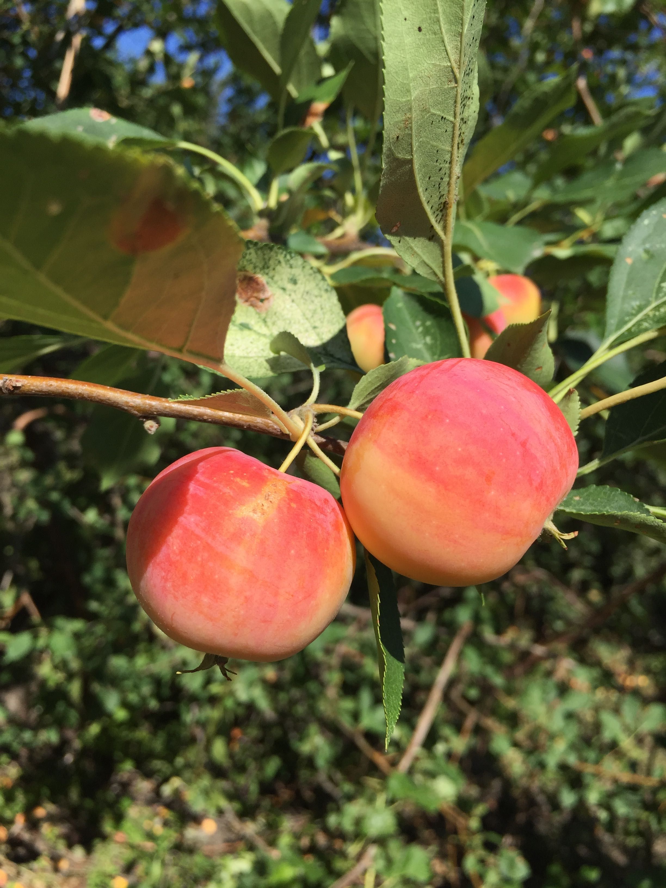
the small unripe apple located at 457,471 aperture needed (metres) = 0.043
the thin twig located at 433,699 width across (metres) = 0.009
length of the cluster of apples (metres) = 0.085
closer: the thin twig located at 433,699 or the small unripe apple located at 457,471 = small unripe apple
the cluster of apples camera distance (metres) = 0.137
